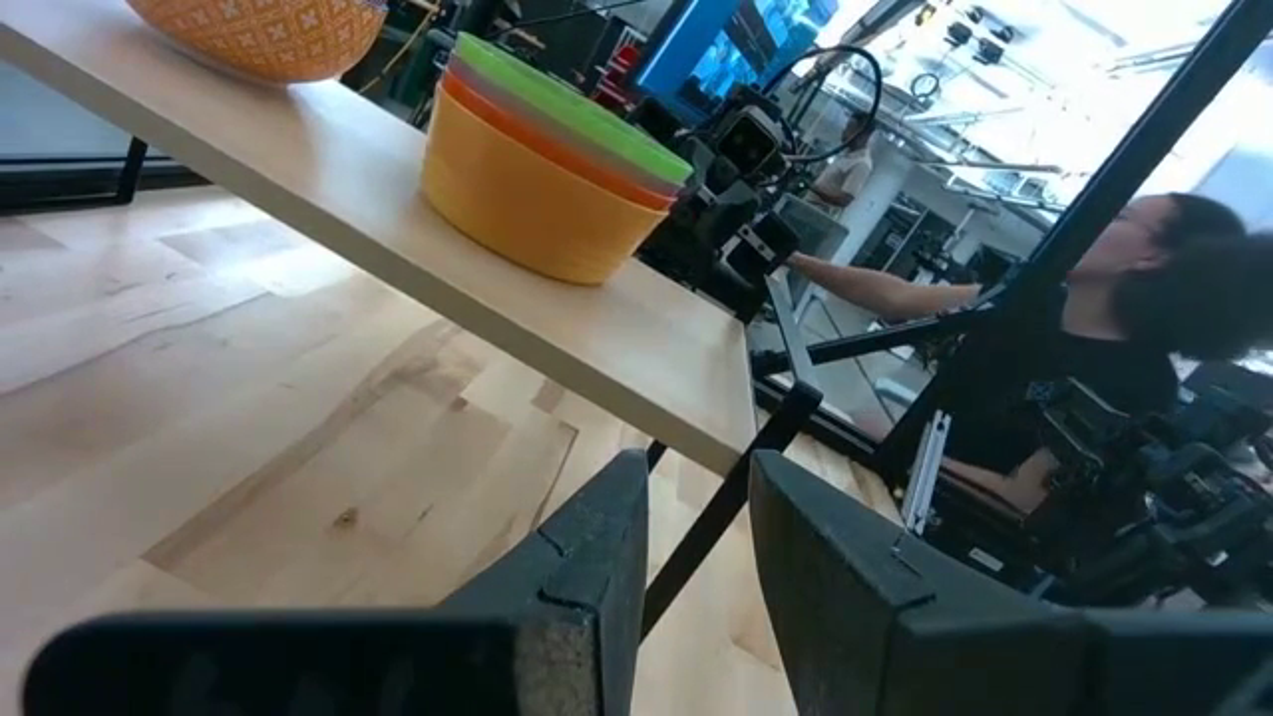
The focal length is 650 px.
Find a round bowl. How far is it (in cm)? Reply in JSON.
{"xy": [567, 229], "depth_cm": 26.2}
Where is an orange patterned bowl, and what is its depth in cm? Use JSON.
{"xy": [281, 40], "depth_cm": 27.5}
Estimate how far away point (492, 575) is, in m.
0.07
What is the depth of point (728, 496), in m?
0.22
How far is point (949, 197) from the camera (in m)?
3.68
